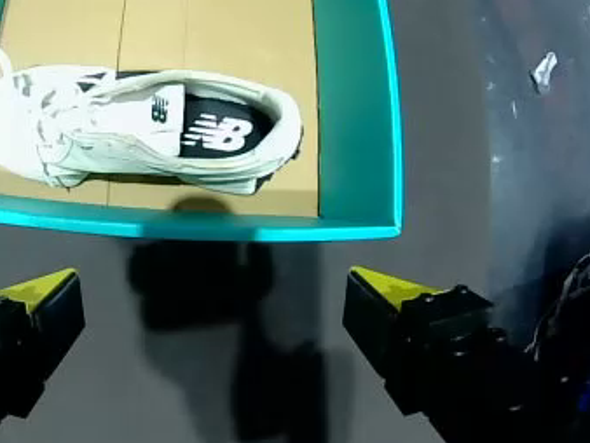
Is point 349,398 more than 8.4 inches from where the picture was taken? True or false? true
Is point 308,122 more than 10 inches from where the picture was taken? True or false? true
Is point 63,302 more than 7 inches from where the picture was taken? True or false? false
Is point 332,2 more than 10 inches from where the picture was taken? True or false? true
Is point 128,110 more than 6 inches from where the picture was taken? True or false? true
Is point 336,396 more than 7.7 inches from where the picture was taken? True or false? true
